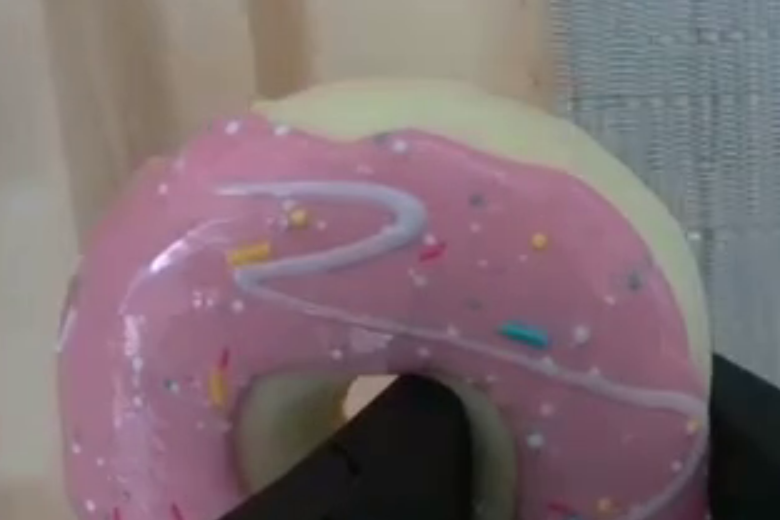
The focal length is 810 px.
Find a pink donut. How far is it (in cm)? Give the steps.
Pixel: (313, 258)
Endpoints: (60, 370), (707, 383)
Apparent span = √((707 − 60)² + (383 − 370)²) = 647 px
Real span ≈ 7.1 cm
Depth = focal length × real span ÷ apparent span = 810 × 7.1 ÷ 647 = 8.9 cm
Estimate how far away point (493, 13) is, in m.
0.144
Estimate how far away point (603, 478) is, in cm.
8.3
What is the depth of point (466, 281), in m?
0.080
